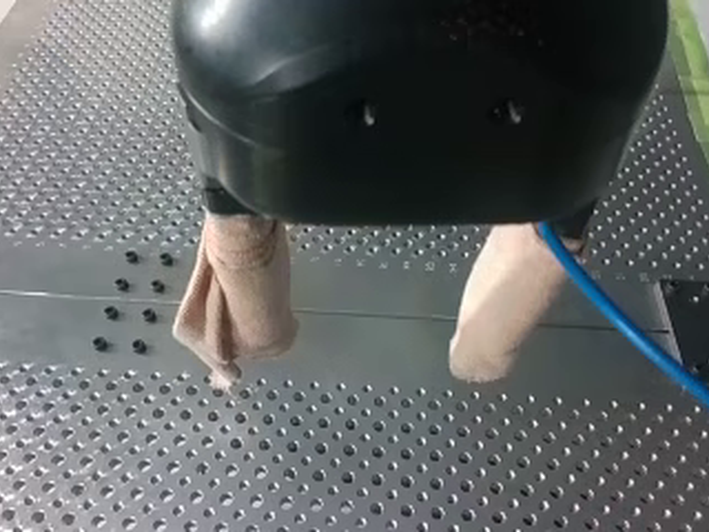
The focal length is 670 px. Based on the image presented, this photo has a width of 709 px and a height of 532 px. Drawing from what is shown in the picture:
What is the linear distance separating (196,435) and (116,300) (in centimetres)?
14.6

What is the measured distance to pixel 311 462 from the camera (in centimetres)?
46.0

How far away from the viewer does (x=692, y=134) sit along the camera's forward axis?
27.61 inches

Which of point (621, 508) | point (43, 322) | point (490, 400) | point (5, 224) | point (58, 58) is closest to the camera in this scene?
point (621, 508)

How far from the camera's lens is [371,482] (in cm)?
45.3

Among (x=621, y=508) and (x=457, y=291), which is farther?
(x=457, y=291)

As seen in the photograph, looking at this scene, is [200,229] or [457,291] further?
[200,229]

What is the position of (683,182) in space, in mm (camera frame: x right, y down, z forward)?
(314, -79, 654)

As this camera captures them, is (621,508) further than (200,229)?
No

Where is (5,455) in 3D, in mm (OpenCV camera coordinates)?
(-243, 132, 462)

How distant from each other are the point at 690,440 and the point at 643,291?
133 millimetres

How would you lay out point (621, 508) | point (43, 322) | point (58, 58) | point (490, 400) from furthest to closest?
1. point (58, 58)
2. point (43, 322)
3. point (490, 400)
4. point (621, 508)

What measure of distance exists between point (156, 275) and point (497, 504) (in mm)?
325

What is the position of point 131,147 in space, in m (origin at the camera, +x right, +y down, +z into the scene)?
(-0.222, -0.118, 0.672)

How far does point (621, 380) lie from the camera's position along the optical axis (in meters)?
0.51

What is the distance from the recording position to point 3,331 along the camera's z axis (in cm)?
52.5

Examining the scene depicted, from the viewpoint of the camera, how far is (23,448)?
1.517 feet

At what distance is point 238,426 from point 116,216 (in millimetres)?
247

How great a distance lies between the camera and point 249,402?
1.607ft

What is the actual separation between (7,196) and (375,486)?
434mm

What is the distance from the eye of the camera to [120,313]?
0.54 metres

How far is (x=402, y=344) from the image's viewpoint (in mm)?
525

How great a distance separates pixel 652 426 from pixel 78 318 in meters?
0.44
